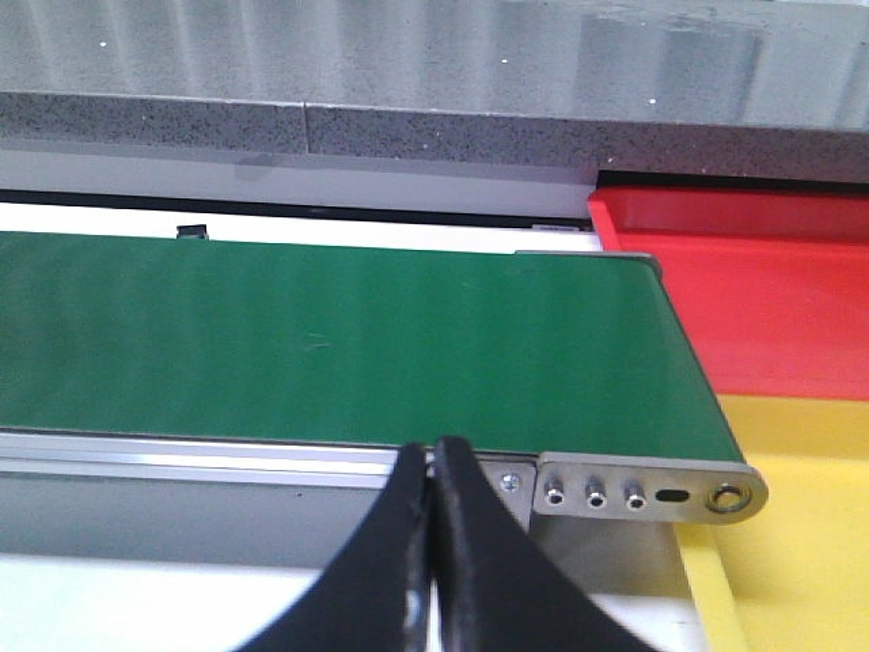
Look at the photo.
Would a small leftward step of the gripper, as seen by the wrist camera, shrink its side-to-side gap to the glossy green conveyor belt seen at (192, 338)?
A. yes
B. no

A.

Was the camera aimed too far left to have the yellow plastic tray seen at (780, 577) centred?
A. yes
B. no

A.

